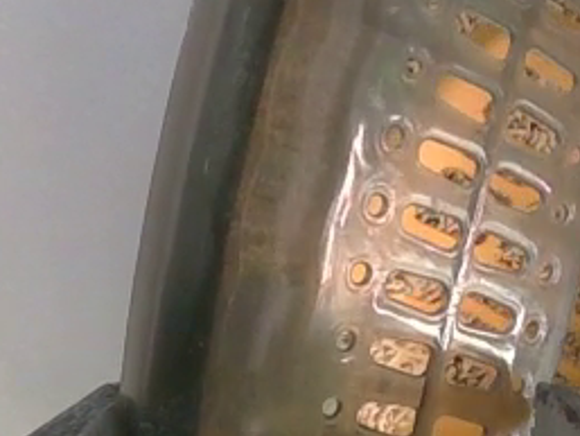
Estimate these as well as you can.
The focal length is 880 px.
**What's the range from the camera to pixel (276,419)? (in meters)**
about 0.124 m

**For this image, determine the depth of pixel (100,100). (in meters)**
about 0.181 m

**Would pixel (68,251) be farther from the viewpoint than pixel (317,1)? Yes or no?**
yes

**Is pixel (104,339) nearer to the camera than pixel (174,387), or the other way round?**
pixel (174,387)

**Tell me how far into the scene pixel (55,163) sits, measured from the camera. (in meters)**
about 0.179 m

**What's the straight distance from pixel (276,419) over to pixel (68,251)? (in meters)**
about 0.075 m

